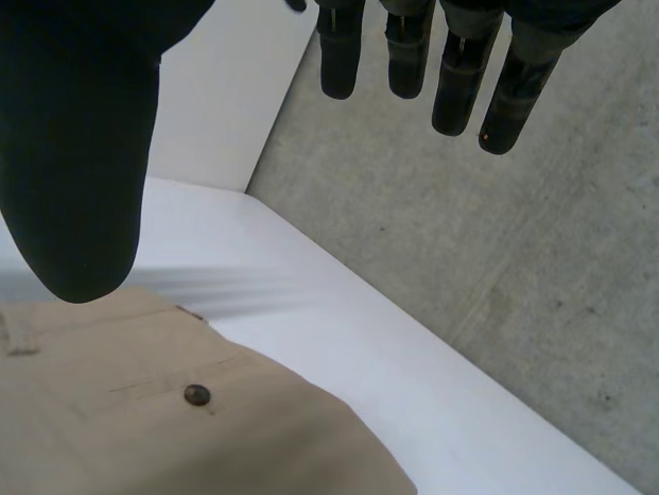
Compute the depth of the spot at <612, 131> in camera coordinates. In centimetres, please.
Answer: ~56.6 centimetres.
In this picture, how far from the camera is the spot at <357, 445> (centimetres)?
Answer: ~35.3 centimetres.
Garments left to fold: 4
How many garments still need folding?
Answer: 4 garments
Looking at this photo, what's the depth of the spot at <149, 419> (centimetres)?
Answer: ~28.0 centimetres.
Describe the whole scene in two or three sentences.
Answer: A beige piece of fabric with a dark round button lies on a white surface. Black robotic fingers reach in from the top of the view, and a larger dark shape hangs at the upper left. Beyond the edge of the white surface is a plain grey floor that looks like concrete.
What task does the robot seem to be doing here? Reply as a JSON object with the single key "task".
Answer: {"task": "handling a garment"}
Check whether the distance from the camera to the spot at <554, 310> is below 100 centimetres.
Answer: Yep.
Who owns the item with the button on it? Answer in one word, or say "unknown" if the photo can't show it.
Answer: Unknown
